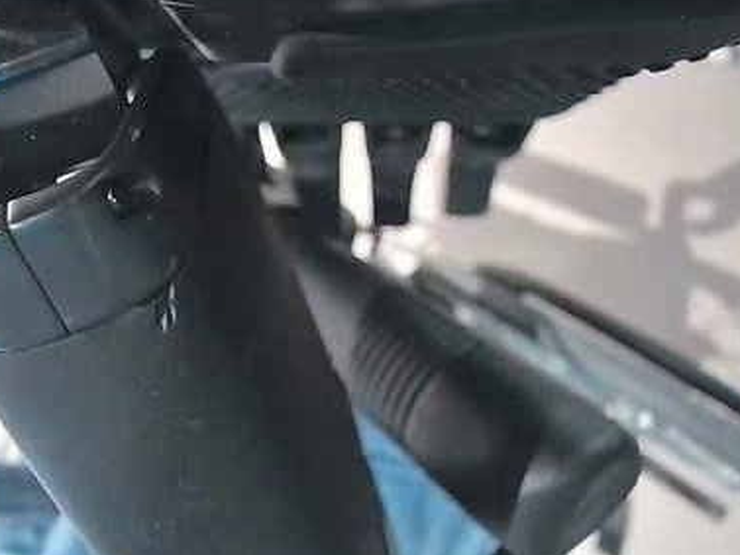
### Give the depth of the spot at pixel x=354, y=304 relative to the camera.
Approx. 13.9cm.

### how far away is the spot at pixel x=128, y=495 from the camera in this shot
Approx. 6.7cm.

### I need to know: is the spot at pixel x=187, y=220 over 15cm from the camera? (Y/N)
N.

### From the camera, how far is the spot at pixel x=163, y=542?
Approx. 7.0cm.

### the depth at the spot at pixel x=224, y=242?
Approx. 6.7cm.

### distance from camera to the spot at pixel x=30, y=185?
Approx. 5.6cm.

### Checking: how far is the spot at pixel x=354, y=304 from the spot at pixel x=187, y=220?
Approx. 8.0cm.

